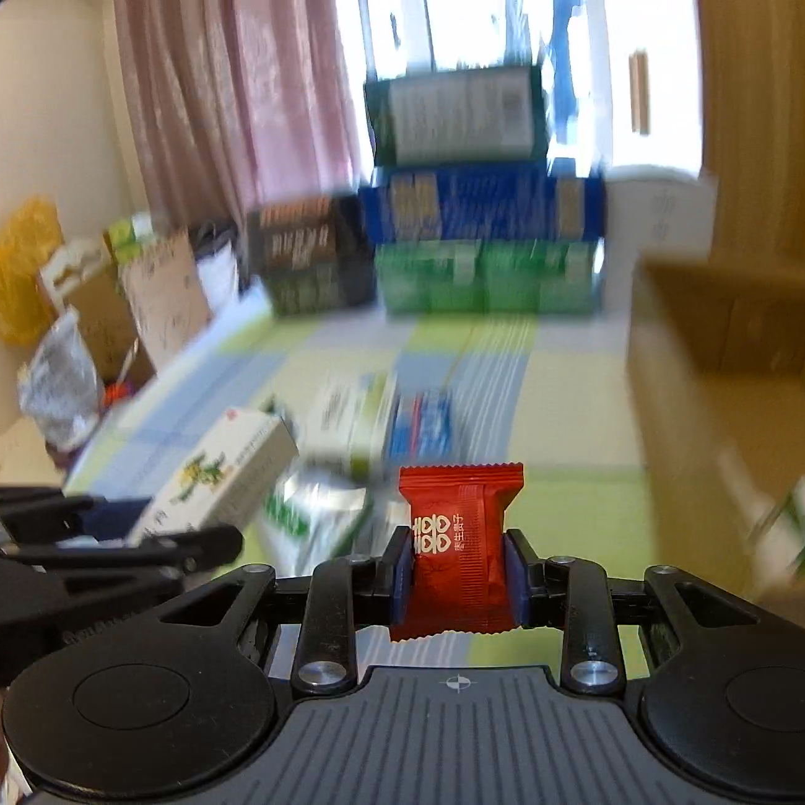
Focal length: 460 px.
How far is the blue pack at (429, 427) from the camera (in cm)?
38.0
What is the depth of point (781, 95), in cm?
42.5
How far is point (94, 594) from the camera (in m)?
0.089
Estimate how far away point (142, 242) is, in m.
1.149
